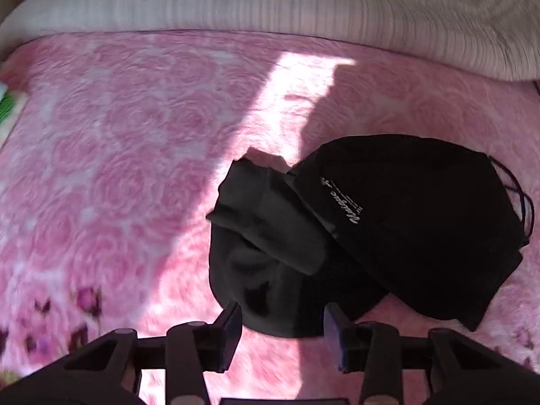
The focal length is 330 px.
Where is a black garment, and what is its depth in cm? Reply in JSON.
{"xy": [275, 261], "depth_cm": 36.8}
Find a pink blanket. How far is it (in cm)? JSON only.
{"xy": [86, 235], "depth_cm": 39.1}
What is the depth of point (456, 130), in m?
0.58
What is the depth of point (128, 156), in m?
0.46
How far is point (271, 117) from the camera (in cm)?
52.9
